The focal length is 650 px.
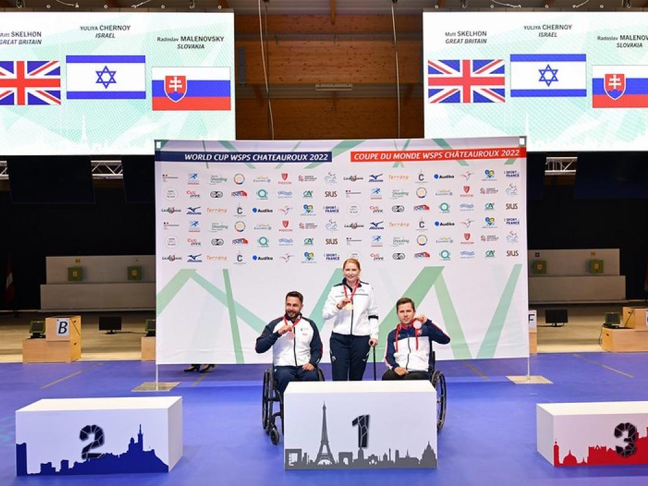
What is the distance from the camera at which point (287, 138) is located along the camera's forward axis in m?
12.3

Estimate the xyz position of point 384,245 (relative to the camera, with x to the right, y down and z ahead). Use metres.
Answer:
(0.67, 0.03, 7.19)

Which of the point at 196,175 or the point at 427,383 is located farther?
the point at 196,175

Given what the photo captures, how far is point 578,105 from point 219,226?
4813mm

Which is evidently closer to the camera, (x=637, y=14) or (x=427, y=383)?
(x=427, y=383)

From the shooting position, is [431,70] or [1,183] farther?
[1,183]

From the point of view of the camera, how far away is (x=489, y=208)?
7174mm

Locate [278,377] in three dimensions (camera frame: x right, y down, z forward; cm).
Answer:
(-35, 104, 506)

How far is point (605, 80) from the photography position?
8302 millimetres

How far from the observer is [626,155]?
1034 cm

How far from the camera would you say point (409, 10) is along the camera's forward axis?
10357 mm

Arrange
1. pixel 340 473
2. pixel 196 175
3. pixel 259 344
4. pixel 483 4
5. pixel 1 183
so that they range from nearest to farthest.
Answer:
pixel 340 473
pixel 259 344
pixel 196 175
pixel 483 4
pixel 1 183

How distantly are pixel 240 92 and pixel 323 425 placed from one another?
29.4ft

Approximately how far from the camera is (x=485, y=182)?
7.16 m

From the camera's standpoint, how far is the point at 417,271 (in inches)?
283

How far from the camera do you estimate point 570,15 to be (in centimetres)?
833

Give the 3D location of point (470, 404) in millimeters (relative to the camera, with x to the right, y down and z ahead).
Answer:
(1383, 1526, 6144)

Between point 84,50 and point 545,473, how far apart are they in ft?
23.8

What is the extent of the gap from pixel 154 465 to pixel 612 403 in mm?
3062

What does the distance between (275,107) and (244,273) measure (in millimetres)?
5836

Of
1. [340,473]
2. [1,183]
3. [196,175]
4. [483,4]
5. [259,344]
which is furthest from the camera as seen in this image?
[1,183]

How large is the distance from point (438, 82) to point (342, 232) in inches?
101

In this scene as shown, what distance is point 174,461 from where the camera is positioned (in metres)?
4.33
